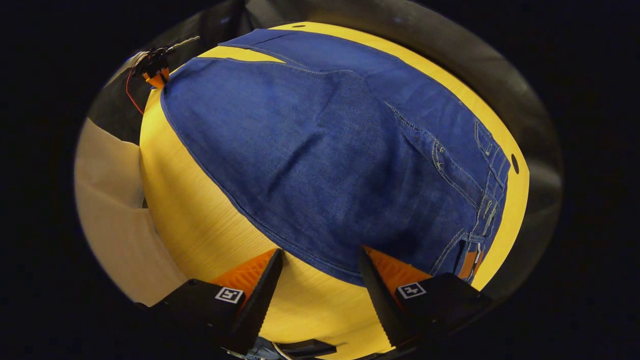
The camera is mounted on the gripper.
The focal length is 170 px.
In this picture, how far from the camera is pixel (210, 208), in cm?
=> 15.7 cm
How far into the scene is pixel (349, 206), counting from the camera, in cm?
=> 14.8 cm
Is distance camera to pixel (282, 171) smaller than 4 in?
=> no
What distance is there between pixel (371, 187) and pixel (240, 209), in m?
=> 0.132 m
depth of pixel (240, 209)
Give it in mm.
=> 149 mm
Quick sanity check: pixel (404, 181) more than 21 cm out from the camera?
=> no
